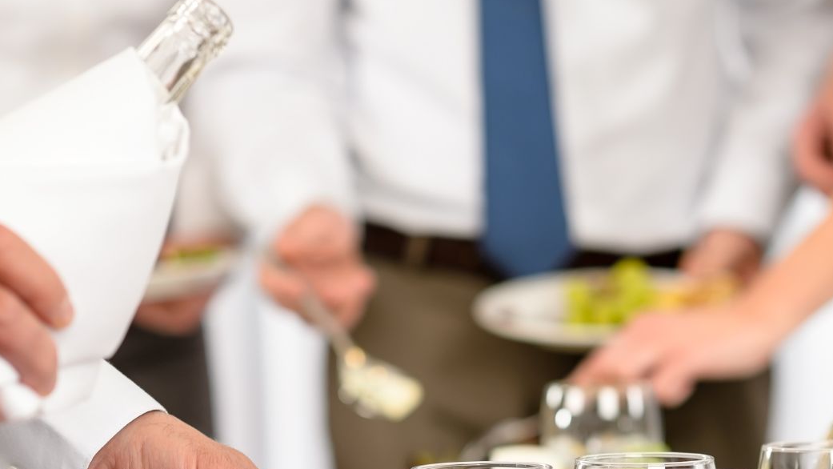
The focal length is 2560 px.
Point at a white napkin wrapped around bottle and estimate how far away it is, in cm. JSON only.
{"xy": [81, 207], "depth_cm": 96.8}
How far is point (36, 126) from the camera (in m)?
0.975
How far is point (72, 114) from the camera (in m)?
0.977
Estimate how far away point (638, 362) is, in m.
2.215
